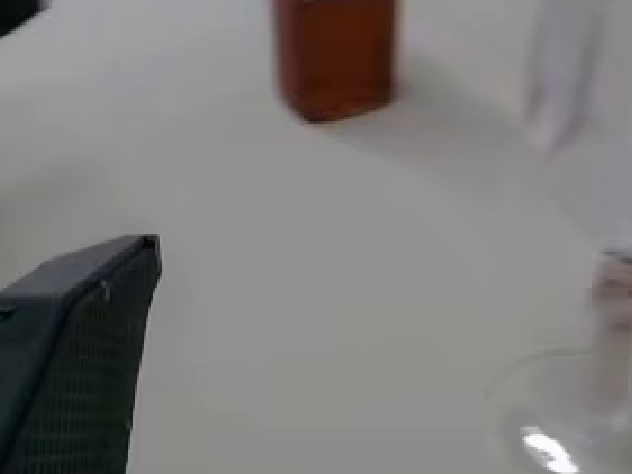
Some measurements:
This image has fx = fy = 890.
From the camera's point of view, is the surface at x=30, y=470 or the surface at x=131, y=293 farther away? -> My answer is the surface at x=131, y=293.
From the camera's point of view, is the surface at x=603, y=472 or the surface at x=100, y=405 farther away? -> My answer is the surface at x=603, y=472.
